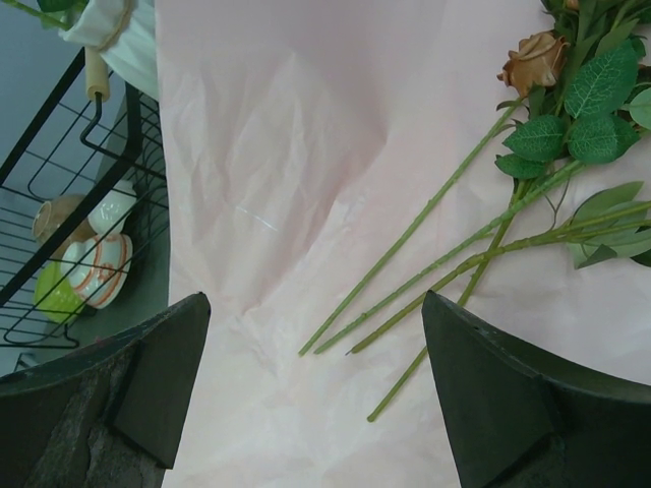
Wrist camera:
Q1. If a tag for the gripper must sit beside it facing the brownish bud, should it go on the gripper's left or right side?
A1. right

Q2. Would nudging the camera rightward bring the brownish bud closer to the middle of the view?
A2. yes

